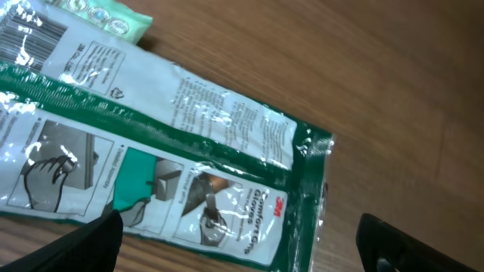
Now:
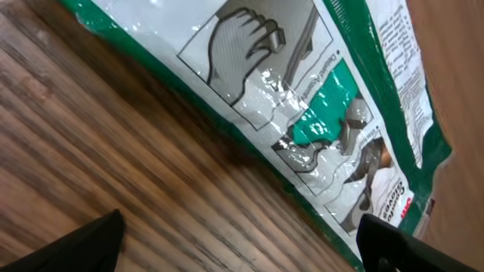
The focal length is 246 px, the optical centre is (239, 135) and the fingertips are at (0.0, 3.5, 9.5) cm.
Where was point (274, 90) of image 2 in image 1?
[82, 190]
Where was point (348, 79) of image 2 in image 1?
[142, 155]
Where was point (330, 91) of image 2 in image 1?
[129, 169]
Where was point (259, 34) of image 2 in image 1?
[54, 168]
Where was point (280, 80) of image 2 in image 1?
[84, 183]
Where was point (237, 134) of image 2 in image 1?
[74, 222]
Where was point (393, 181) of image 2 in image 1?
[244, 194]
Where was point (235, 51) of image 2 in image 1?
[44, 183]
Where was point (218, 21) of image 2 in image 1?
[24, 176]
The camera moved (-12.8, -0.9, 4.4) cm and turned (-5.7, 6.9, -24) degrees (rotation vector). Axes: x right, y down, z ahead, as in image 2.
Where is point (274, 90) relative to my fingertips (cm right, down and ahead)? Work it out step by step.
In image 1: (82, 190)
Lens distortion: small
With the camera's turn undone = (82, 190) rotated by (5.7, -6.9, 24) degrees = (33, 89)
Shift in x = 33 - 274 = -241 px
Pixels from centre = 33 - 239 = -206 px
Depth = (focal length × move right - pixels from centre × move ahead) / shift = (246 × (-12.8) - (-206) × 4.4) / (-241) = (-3148.8 - (-906.4)) / (-241) = -2242.4 / (-241) = 9.3 cm
Right of the camera = (x - centre x) × depth / focal length = (274 - 239) × 9.3 / 246 = 1.3 cm
Down from the camera = (y - centre y) × depth / focal length = (90 - 135) × 9.3 / 246 = -1.7 cm
Offset = (right, down, depth) - fingertips = (1.3, -1.7, 9.3) - (0.0, 3.5, 9.5) = (1.3, -5.2, -0.2) cm
If I closed now, would that point be between the fingertips? no
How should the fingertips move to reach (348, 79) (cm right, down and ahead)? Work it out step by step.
In image 1: (142, 155)
Lens distortion: small
With the camera's turn undone = (142, 155) rotated by (5.7, -6.9, 24) degrees = (112, 81)
Shift in x = 112 - 348 = -236 px
Pixels from centre = 112 - 239 = -127 px
Depth = (focal length × move right - pixels from centre × move ahead) / shift = (246 × (-12.8) - (-127) × 4.4) / (-236) = (-3148.8 - (-558.8)) / (-236) = -2590 / (-236) = 11.0 cm
Right of the camera = (x - centre x) × depth / focal length = (348 - 239) × 11.0 / 246 = 4.9 cm
Down from the camera = (y - centre y) × depth / focal length = (79 - 135) × 11.0 / 246 = -2.5 cm
Offset = (right, down, depth) - fingertips = (4.9, -2.5, 11.0) - (0.0, 3.5, 9.5) = (4.9, -6.0, 1.5) cm
If I closed now, would that point be between the fingertips? no
